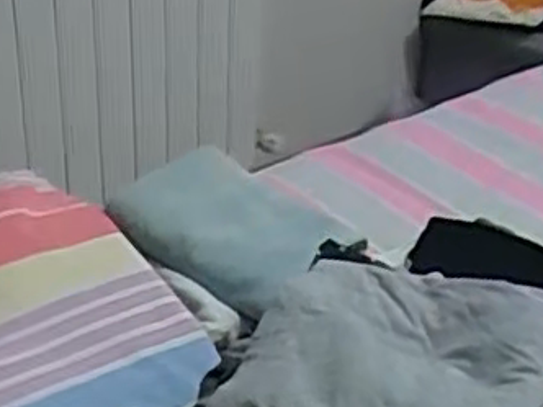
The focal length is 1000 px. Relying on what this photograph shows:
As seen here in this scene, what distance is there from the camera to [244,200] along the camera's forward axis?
3.820ft

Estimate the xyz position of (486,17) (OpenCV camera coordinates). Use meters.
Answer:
(0.587, -0.511, 2.791)

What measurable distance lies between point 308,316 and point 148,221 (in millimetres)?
371

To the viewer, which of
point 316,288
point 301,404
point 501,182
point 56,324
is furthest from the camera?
point 501,182

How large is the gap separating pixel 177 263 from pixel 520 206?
26.22 inches

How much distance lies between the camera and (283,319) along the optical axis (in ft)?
2.700

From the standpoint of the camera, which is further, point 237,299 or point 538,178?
point 538,178

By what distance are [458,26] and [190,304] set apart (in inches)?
75.68

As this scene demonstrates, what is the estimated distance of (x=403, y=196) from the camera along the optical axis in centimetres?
146.4

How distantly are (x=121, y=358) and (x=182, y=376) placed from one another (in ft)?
0.205

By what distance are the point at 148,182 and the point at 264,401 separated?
44.3cm

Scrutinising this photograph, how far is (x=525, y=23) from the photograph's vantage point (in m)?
2.731

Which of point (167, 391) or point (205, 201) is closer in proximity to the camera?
point (167, 391)

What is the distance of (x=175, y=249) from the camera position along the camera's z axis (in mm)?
1077

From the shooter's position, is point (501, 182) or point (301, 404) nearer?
point (301, 404)

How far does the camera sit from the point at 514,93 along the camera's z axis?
1.811 meters

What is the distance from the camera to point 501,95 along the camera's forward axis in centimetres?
181.0

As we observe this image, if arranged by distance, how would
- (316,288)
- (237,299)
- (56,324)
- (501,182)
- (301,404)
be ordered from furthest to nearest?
(501,182)
(237,299)
(56,324)
(316,288)
(301,404)

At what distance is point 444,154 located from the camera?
1557 millimetres

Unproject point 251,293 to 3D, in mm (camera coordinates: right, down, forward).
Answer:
(-23, 97, 1077)

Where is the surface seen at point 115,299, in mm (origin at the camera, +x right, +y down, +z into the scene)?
(-159, 98, 1007)

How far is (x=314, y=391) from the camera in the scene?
758 mm

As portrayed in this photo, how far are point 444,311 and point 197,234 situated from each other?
0.405m
